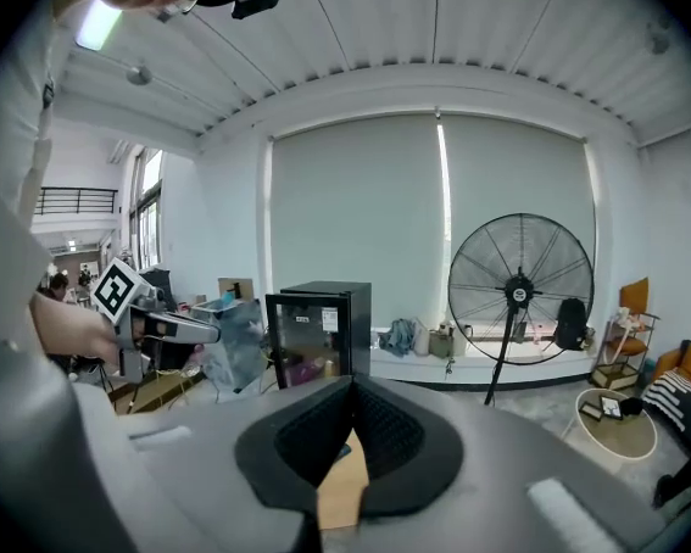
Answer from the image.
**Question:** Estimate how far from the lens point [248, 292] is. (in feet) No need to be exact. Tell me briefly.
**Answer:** Estimated at 6 ft.

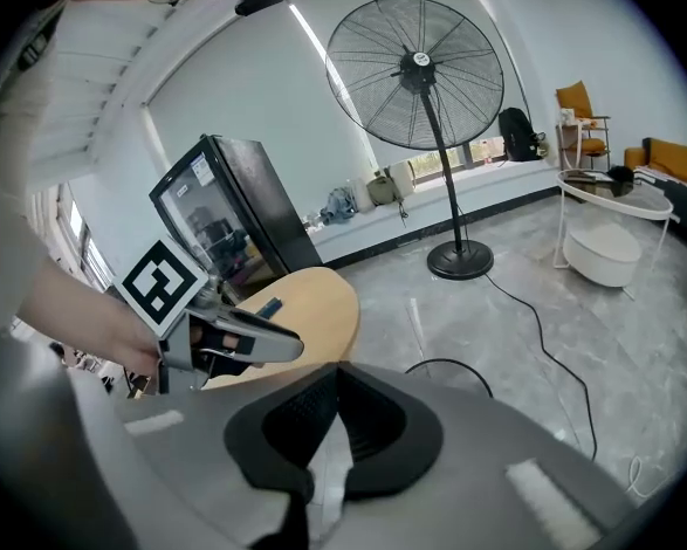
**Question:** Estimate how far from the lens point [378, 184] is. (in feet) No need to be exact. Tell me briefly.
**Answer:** Estimated at 4 ft.

